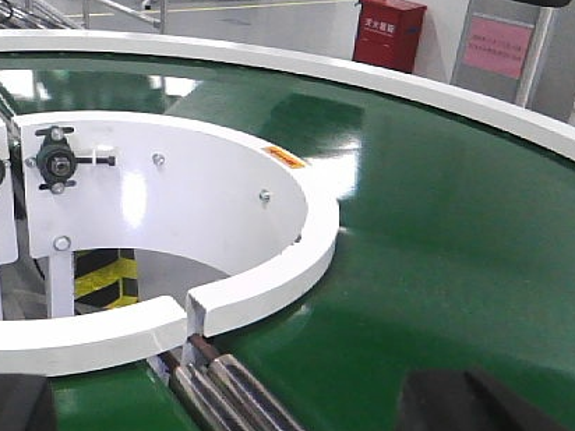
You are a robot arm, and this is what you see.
**Question:** Depth-wise, how much farther is point (200, 77) than point (11, 262) (centimetres)? Leave out the unit.
**Answer:** 35.9

**Question:** Does point (544, 80) fall at a range of less than 500 centimetres from the camera?
**Answer:** Yes.

**Question:** how far away is point (544, 80) from point (268, 60)
(Unit: centimetres) Leave out the unit.
**Answer:** 188.0

